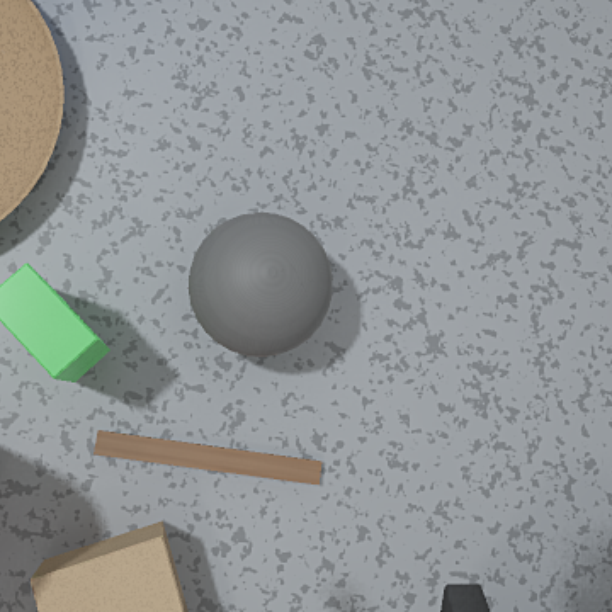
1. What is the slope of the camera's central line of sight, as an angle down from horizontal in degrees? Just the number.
76
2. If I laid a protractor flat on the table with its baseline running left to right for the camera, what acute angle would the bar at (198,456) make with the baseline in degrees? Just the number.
8
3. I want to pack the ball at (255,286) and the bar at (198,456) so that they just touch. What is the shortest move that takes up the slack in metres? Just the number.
0.049
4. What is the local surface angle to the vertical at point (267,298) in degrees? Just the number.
70
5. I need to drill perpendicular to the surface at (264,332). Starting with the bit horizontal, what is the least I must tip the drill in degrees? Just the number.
42
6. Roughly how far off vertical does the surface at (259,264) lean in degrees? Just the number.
80
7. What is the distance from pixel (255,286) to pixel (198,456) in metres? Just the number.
0.098
